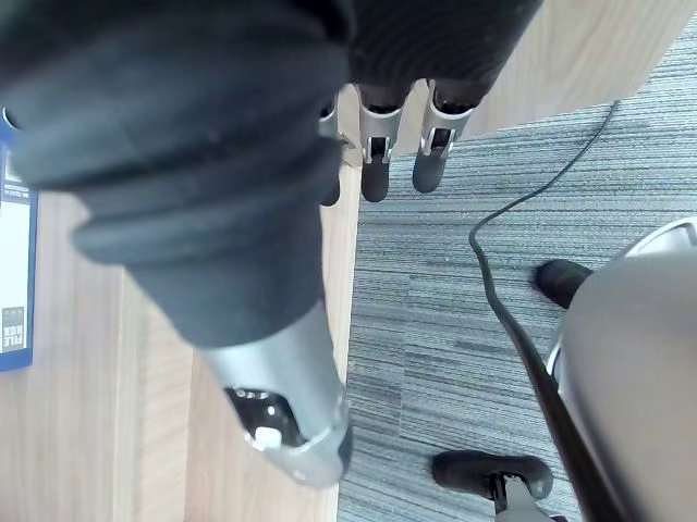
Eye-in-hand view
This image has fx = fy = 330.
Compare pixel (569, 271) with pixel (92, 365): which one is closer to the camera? pixel (92, 365)
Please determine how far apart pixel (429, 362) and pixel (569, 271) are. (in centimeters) 27.4 cm
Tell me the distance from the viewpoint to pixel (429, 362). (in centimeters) 62.0 cm
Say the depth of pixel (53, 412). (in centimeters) 29.6 cm
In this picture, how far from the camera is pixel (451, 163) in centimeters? 60.6 cm
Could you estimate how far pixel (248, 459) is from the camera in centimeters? 69.2 cm
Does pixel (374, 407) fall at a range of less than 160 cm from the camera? yes
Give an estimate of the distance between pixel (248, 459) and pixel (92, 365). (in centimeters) 52.1 cm
